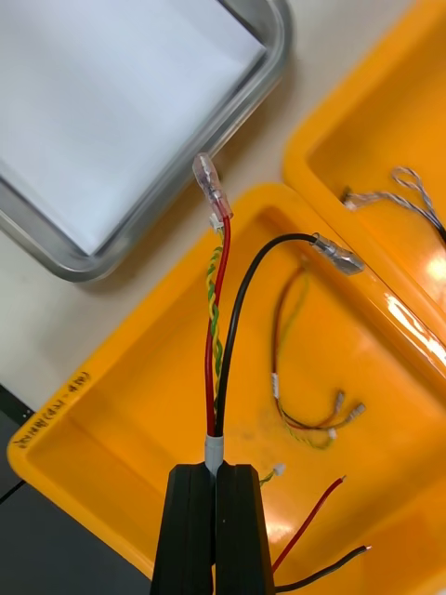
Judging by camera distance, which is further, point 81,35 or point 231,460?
point 231,460

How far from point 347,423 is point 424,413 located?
69 mm

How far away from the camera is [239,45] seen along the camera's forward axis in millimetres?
270

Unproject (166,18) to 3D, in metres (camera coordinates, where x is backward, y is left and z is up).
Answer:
(-0.269, 0.036, 0.207)

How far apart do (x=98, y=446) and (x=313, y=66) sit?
1.242ft

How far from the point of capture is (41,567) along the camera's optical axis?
44.6cm

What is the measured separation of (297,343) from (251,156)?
0.530 feet

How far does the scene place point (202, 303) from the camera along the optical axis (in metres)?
0.319

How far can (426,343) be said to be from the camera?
0.822 feet

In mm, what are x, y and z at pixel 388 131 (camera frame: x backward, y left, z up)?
(-279, -134, 127)

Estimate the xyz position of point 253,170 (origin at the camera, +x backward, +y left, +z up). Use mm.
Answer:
(-294, -31, 101)

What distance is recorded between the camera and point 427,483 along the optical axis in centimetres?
34.6

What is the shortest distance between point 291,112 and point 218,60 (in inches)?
2.64

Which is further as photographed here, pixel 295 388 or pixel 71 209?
pixel 295 388

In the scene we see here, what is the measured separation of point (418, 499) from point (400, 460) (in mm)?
44

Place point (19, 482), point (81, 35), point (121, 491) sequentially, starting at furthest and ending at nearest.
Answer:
point (19, 482) → point (121, 491) → point (81, 35)

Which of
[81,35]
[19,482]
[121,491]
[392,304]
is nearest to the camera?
[392,304]

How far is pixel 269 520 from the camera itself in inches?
14.43

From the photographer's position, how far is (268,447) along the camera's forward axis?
34.7 centimetres

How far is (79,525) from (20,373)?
0.705ft

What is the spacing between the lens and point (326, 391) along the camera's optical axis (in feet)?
1.084

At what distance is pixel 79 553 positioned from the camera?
0.435 meters
